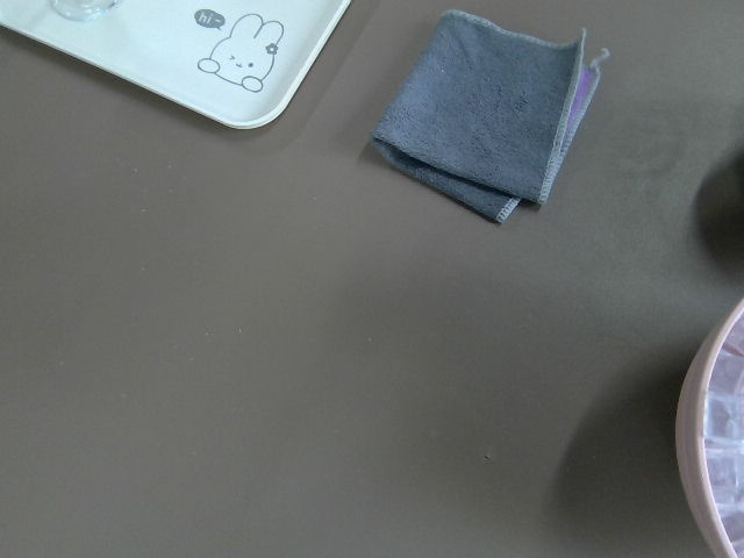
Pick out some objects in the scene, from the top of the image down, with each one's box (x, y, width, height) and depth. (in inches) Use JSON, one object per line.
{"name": "white bunny tray", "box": [0, 0, 351, 128], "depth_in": 16.6}
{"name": "gray microfiber cloth", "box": [372, 10, 237, 212], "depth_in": 14.8}
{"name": "pink round container", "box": [675, 300, 69, 258], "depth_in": 9.1}

